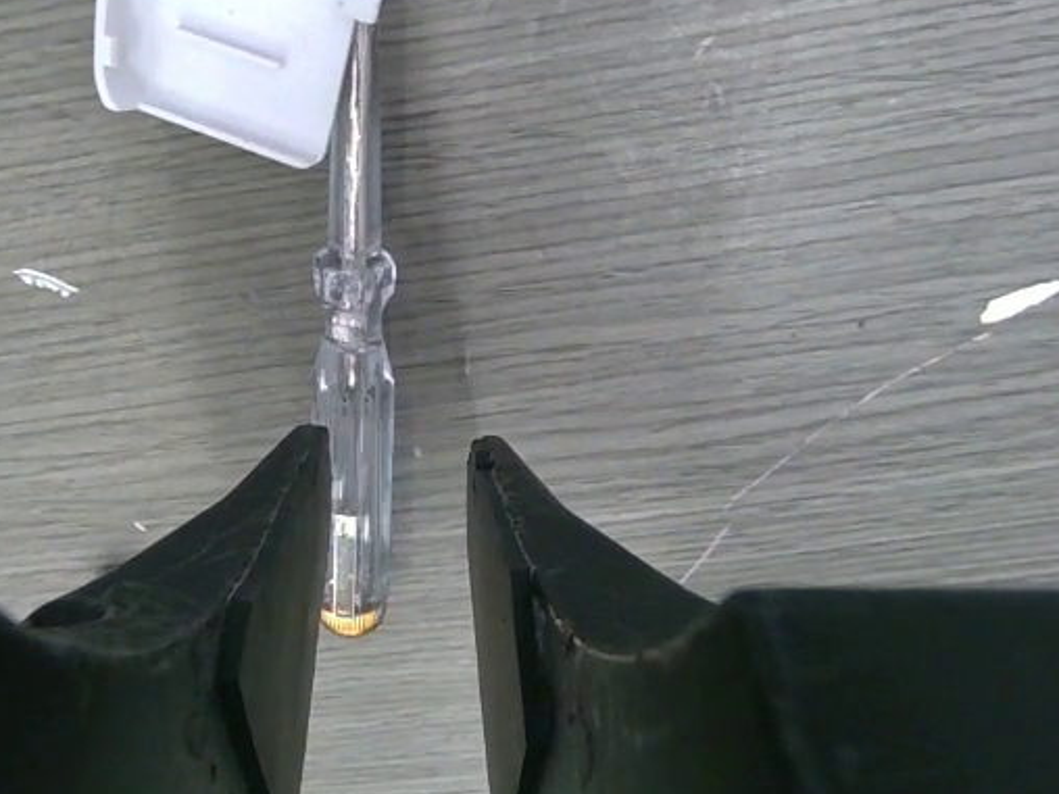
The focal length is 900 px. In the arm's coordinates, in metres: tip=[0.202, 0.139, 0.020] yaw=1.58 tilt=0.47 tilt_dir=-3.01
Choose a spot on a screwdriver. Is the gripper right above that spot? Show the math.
Screwdriver: at (351, 267)
Spot straight below the gripper: (398, 433)
Gap right in the image ≈ -0.008 m
Gap up in the image ≈ 0.031 m
Image right, in the arm's axes = (cos(yaw), sin(yaw)) = (cos(1.58), sin(1.58)) = (-0.009, 1.000)
Image up, in the arm's axes = (-sin(yaw), cos(yaw)) = (-1.000, -0.009)
Move = gap right · image right + gap up · image up = -0.008 · (-0.009, 1.000) + 0.031 · (-1.000, -0.009) = (-0.031, -0.008) m
New position = tip + move = (0.202, 0.139) + (-0.031, -0.008) = (0.171, 0.131) m
Distance to move = √((-0.031)² + (-0.008)²) = 0.032 m
Lined up (within 0.02 m)? 0.032 ≥ 0.02, so no
